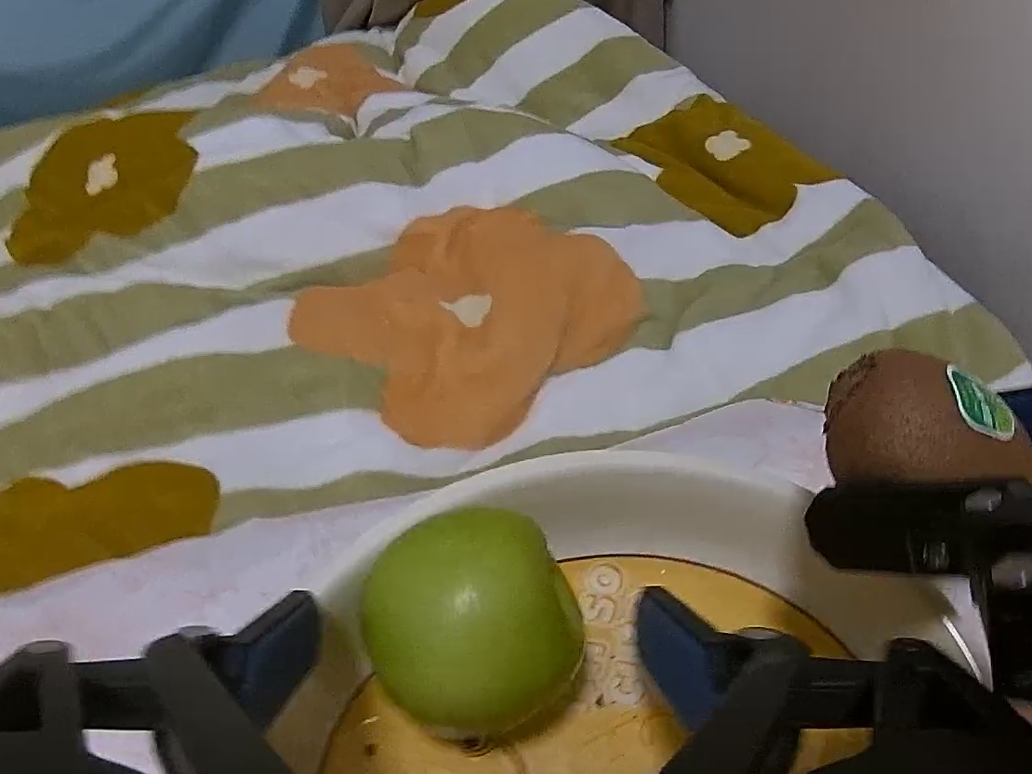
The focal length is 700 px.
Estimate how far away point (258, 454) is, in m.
0.46
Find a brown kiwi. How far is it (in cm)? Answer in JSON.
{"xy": [895, 423], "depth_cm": 12.3}
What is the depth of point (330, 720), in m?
0.17
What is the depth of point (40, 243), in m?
0.62
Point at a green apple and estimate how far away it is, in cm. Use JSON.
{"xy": [471, 623], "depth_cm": 13.7}
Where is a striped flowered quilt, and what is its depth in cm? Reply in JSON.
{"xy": [456, 242], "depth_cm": 58.9}
